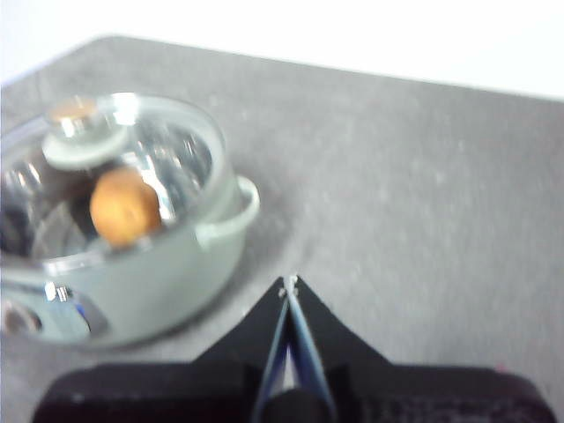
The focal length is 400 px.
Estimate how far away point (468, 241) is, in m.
0.46
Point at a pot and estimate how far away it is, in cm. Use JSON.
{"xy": [166, 274], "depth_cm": 32.4}
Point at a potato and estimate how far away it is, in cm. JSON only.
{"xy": [126, 207], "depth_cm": 37.7}
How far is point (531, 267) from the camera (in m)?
0.43
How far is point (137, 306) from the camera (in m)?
0.33
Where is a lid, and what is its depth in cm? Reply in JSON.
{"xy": [189, 144], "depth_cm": 42.9}
